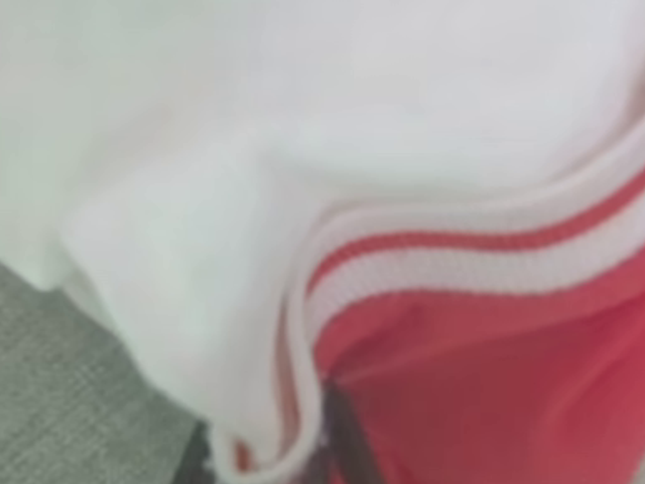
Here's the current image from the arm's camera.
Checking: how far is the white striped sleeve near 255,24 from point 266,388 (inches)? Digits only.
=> 1.7
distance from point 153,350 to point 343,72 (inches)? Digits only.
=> 1.5
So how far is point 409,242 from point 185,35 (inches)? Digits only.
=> 1.4
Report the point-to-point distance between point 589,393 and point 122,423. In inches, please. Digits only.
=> 2.5
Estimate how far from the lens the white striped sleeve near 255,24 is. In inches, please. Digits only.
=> 3.9
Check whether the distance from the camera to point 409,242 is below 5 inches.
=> yes
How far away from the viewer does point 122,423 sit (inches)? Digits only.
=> 4.3
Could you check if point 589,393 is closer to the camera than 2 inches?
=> no
